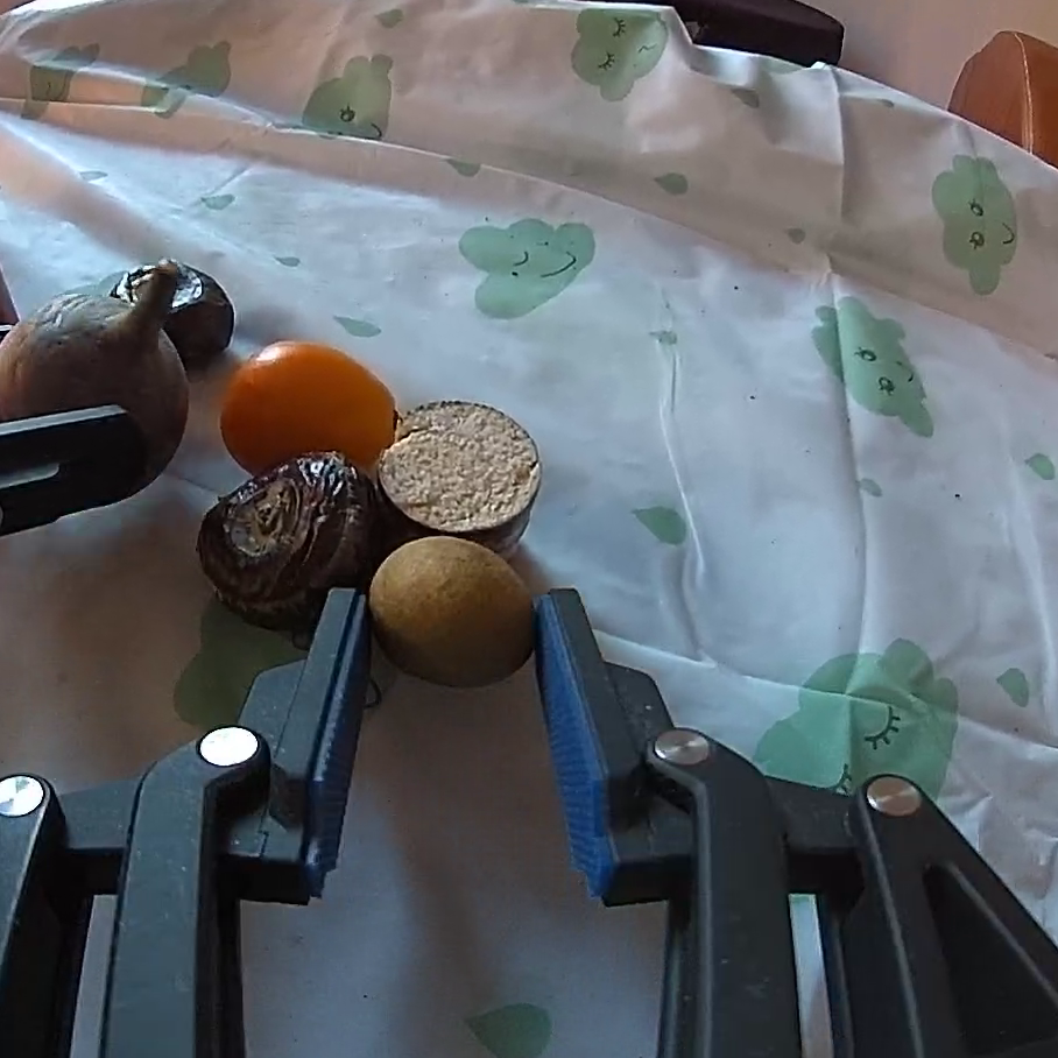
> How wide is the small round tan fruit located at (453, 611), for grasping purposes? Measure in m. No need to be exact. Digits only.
0.03
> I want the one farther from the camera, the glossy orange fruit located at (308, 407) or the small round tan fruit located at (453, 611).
glossy orange fruit
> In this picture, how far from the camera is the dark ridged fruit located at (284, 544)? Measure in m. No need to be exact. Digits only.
0.13
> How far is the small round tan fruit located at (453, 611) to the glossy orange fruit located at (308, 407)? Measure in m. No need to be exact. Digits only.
0.06
